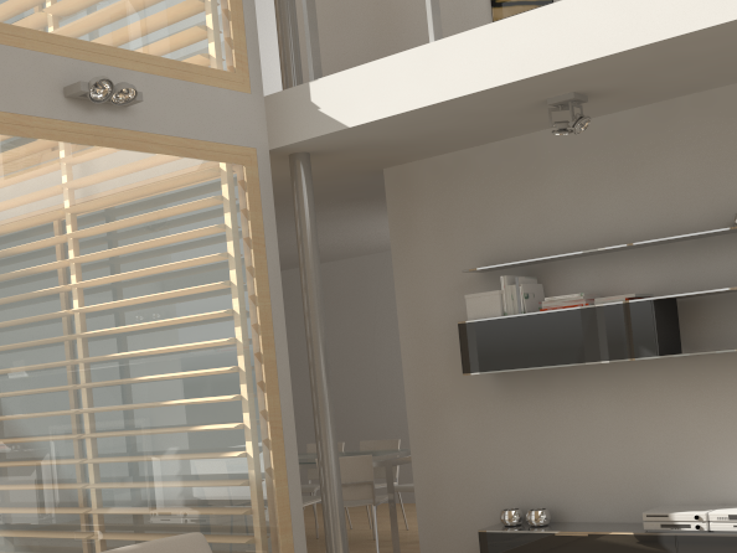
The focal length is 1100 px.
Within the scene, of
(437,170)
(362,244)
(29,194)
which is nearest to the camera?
(29,194)

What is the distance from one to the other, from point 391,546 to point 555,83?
4.75 metres

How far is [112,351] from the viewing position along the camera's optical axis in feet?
16.8

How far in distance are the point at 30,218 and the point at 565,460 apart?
321 cm

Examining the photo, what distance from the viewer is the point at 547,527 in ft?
19.9

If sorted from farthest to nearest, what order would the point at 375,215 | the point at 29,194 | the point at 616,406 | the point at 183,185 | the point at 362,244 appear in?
the point at 362,244 → the point at 375,215 → the point at 616,406 → the point at 183,185 → the point at 29,194

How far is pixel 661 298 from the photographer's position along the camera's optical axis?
5.55 metres

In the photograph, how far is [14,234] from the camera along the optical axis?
189 inches

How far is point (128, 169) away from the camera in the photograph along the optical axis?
5356mm

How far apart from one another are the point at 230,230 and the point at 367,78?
3.49 feet

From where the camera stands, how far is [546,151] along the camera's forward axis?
6.32m

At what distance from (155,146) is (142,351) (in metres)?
1.03

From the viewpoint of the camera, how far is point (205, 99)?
5828 millimetres

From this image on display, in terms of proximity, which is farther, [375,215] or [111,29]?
[375,215]

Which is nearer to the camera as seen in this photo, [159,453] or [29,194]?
[29,194]

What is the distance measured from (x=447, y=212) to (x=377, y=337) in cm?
526

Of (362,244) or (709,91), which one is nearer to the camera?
(709,91)

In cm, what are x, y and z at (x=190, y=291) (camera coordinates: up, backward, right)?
(-8, -556, -90)

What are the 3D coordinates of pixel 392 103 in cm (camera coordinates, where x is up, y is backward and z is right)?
(87, -563, 12)

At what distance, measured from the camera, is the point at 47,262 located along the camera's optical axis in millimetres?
4921

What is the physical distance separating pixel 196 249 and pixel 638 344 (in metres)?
2.31

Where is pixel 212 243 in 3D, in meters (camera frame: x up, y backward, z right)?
(0.17, -5.73, -0.81)

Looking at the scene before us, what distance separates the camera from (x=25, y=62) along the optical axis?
498 cm
